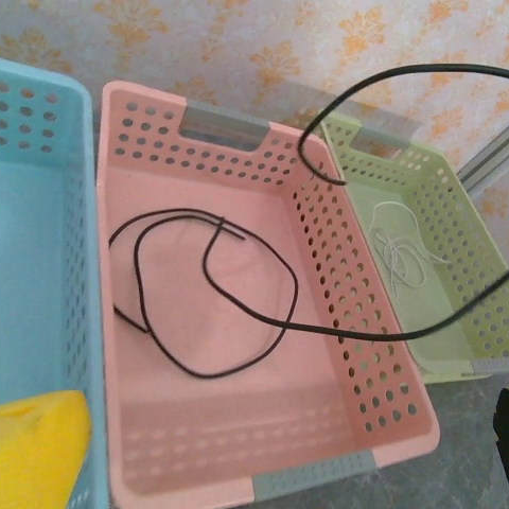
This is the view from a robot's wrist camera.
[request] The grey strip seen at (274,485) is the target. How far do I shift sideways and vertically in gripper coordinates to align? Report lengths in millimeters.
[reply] Left 7 mm, then down 120 mm.
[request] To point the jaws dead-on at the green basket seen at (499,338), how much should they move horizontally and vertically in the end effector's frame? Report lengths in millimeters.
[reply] Right 230 mm, then down 208 mm.
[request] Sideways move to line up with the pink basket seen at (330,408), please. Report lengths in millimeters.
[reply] Right 34 mm.
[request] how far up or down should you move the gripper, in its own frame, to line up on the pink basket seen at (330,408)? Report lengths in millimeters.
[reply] Down 191 mm.
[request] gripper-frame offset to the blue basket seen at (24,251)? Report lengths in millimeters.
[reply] Left 187 mm, then down 52 mm, then forward 191 mm.
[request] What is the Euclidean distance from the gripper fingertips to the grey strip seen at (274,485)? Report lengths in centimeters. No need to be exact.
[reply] 14 cm.
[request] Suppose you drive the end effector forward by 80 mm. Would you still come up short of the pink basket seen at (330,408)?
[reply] Yes.
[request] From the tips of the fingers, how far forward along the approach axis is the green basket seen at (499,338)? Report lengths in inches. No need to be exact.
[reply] 12 in.
